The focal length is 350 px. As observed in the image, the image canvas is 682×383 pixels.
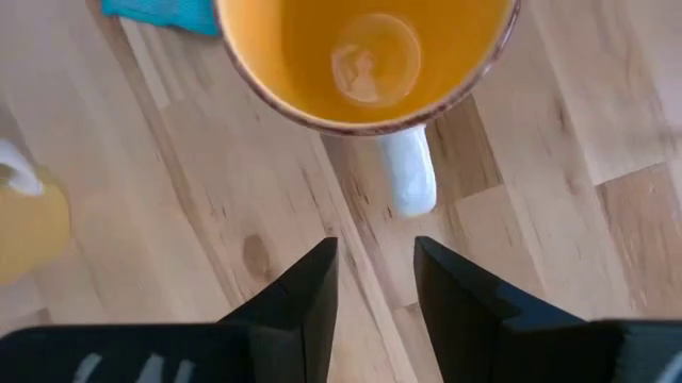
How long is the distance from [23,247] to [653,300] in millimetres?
366

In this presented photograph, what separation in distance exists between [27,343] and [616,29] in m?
0.24

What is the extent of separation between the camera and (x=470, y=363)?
6.8 cm

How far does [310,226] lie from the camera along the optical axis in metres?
0.21

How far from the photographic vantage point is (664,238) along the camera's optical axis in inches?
7.44

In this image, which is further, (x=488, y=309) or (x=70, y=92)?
(x=70, y=92)

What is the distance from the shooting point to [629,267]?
193mm

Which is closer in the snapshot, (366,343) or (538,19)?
(538,19)

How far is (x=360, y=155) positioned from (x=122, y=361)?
17.2 cm

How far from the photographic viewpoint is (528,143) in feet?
0.62

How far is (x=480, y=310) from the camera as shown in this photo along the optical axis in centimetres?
6.4

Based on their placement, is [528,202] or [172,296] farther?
[172,296]

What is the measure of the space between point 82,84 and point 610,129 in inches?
12.24

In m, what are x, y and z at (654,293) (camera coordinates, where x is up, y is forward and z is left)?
(-0.057, 0.193, -0.173)

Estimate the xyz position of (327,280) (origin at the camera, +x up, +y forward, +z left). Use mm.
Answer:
(-20, 79, 5)

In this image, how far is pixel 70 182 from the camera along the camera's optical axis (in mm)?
223

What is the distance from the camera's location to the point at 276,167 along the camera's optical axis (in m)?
0.21
